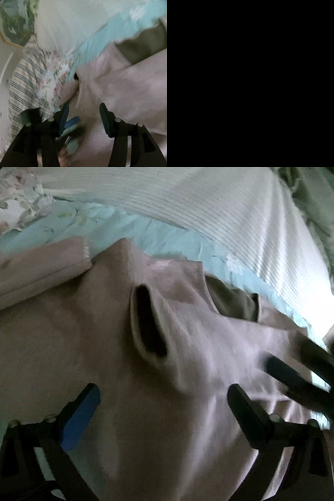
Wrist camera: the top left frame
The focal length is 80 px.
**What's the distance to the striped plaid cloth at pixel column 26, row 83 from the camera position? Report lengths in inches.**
Around 18.6 inches.

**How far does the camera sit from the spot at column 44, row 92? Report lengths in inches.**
Around 20.1 inches.

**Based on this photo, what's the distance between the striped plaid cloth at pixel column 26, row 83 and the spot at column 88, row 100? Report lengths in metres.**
Around 0.506 metres.

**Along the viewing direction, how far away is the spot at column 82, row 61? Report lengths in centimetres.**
Around 36.2 centimetres.

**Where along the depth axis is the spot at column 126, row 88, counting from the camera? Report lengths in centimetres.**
Around 13.5 centimetres.

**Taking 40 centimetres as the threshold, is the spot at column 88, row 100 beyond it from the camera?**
No.

